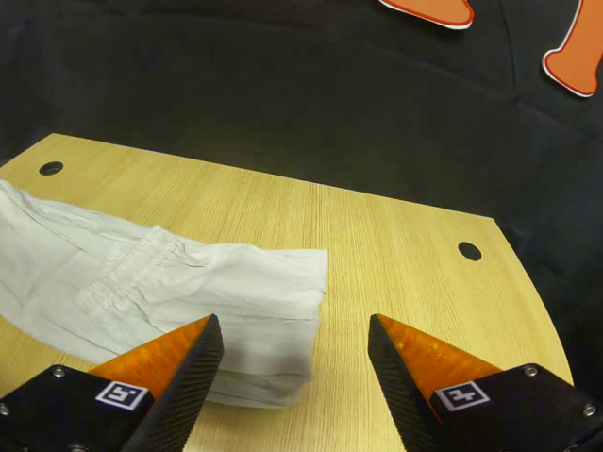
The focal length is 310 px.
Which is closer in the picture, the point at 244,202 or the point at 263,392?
the point at 263,392

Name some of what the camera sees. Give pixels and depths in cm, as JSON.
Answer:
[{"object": "wooden table", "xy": [405, 260], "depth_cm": 49.0}]

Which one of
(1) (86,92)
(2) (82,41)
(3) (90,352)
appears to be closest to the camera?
(3) (90,352)

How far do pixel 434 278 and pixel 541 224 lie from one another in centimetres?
43.0

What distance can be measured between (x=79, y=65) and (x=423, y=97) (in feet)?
2.175

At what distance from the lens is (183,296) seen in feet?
0.970

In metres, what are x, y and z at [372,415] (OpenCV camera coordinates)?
(0.079, 0.244, 0.271)

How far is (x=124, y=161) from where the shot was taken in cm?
55.2

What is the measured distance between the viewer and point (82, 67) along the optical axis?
410 mm

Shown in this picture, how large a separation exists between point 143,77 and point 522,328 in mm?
841

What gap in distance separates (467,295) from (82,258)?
1.905 ft

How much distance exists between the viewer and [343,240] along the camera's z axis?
0.506 meters

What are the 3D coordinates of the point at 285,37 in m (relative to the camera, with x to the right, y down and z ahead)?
(-0.022, -0.310, 0.362)

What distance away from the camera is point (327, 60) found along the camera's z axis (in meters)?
0.389

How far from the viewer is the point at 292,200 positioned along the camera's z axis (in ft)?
1.852

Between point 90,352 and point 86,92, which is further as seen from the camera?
point 86,92

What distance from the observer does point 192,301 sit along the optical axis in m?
0.290

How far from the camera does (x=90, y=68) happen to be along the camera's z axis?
0.413 metres
